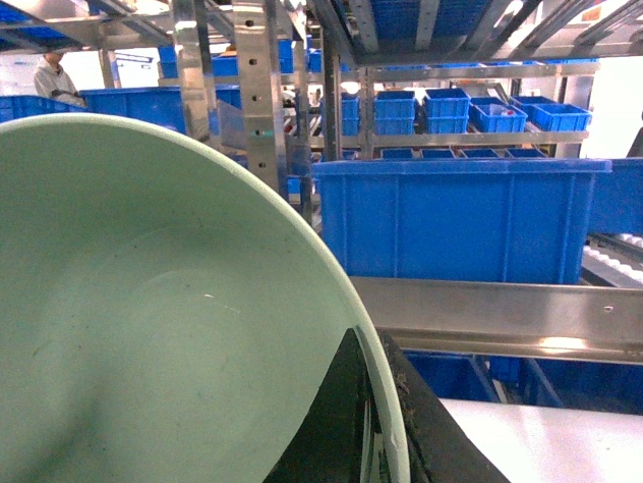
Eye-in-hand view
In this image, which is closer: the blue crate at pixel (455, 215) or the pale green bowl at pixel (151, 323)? The pale green bowl.
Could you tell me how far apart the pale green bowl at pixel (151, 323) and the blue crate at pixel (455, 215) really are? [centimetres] 44.3 cm.
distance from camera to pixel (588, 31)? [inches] 39.8 in.
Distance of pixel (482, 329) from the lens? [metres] 0.509 m.
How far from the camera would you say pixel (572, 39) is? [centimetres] 107.9 cm.
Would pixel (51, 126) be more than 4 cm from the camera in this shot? Yep.
